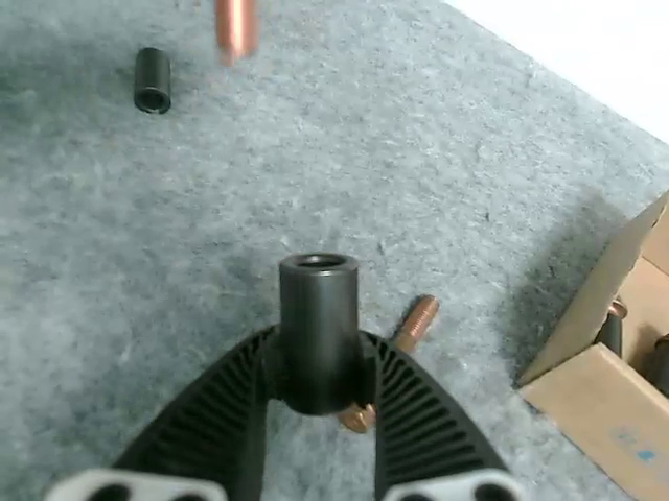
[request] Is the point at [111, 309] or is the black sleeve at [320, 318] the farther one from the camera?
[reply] point at [111, 309]
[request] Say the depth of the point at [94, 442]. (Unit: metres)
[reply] 0.154
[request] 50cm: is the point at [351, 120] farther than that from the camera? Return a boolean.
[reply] False
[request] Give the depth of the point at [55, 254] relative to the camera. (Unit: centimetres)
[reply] 18.7
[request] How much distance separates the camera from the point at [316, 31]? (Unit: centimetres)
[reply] 33.6
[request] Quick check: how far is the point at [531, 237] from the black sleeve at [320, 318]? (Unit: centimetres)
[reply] 19.8
